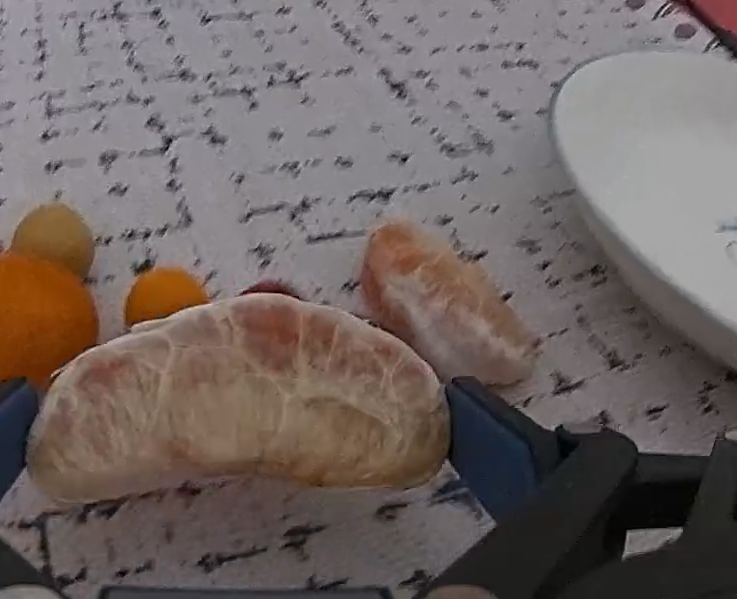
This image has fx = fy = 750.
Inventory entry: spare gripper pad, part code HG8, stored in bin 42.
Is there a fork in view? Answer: No, no fork is visible.
camera to the large peeled pomelo segment at (241, 409) distance pls Answer: about 12.7 cm
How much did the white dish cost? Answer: Can't tell from the photo.
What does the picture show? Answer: A gripper holds a large citrus segment over a white surface with dark script-like marks, with another segment, some round orange and tan objects and a white dish nearby.
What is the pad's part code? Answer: The part code is HG8.
Nearer to camera: the spot at (165, 354), or the tabletop at (251, 105)? Answer: the spot at (165, 354)
